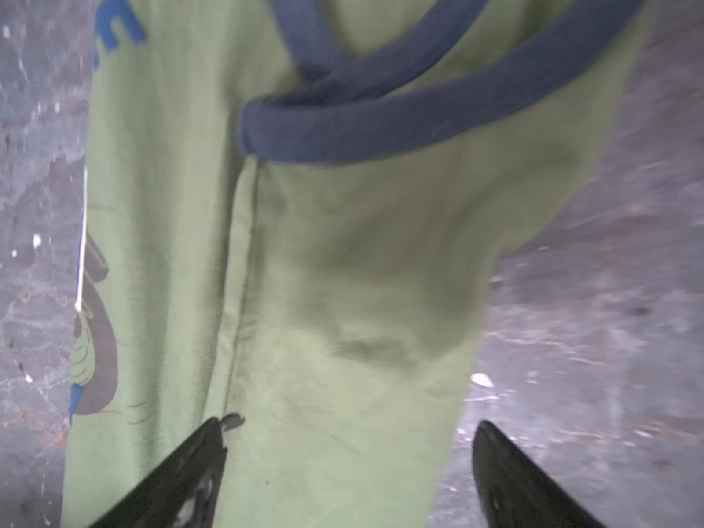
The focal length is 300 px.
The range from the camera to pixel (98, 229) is 146 mm.
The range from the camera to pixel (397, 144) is 122 mm.
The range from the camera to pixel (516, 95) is 115 mm.
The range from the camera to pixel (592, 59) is 111 mm.
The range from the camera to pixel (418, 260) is 132 mm.
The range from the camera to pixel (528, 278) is 129 mm.
